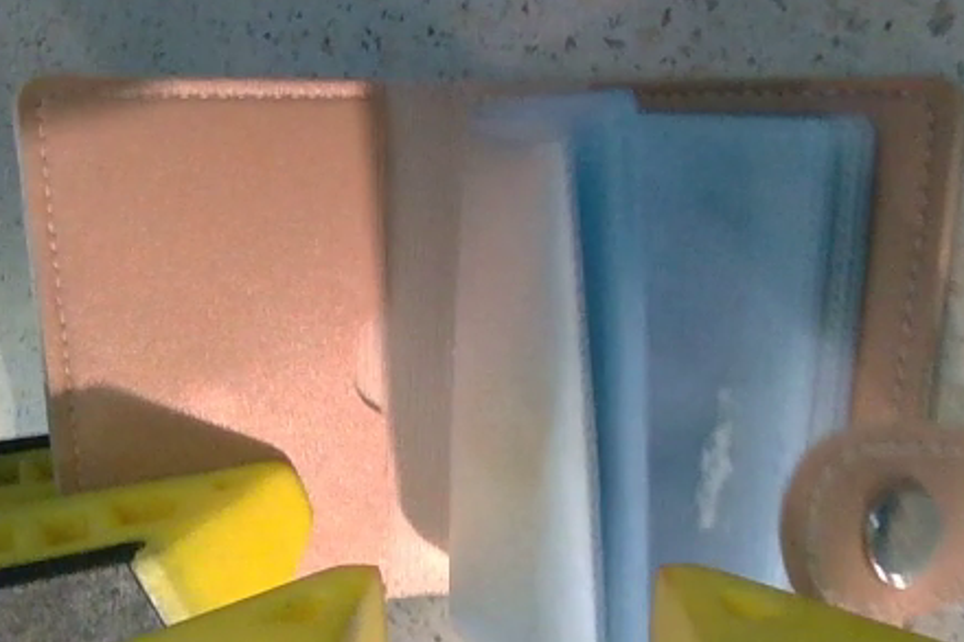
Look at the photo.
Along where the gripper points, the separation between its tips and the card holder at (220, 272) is 0.065 metres.
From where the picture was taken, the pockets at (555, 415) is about 0.116 metres away.
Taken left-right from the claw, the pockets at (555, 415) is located 0.005 metres to the right.
